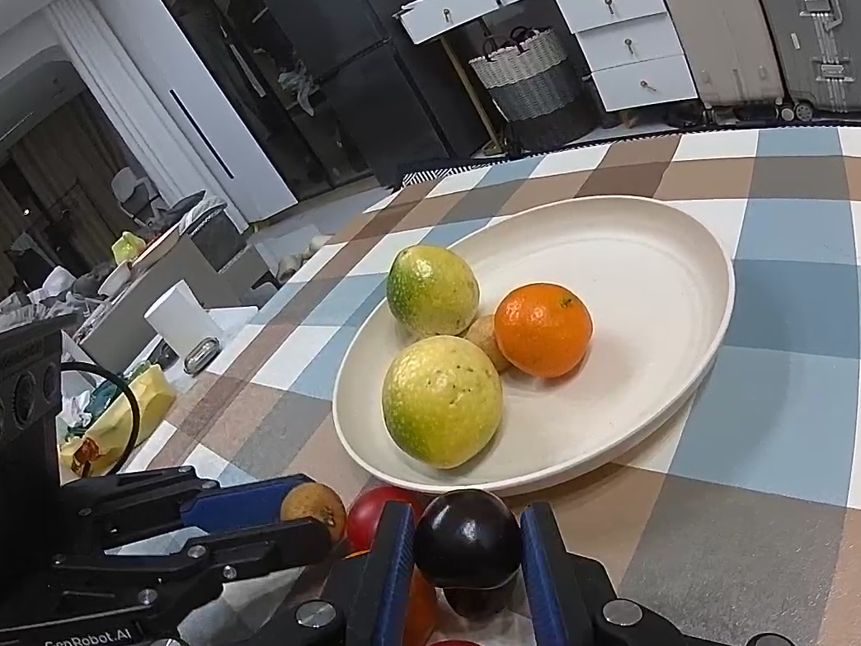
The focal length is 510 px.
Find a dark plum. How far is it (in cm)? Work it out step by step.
Pixel: (467, 539)
Opposite edges: (468, 490), (468, 588)
Span in the image = 588 - 490 = 98 px
True span ≈ 2.5 cm
Distance = focal length · true span / span in the image = 510 · 2.5 / 98 = 13.0 cm
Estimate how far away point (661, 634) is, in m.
0.071
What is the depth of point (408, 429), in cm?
18.9
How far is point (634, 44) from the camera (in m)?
1.400
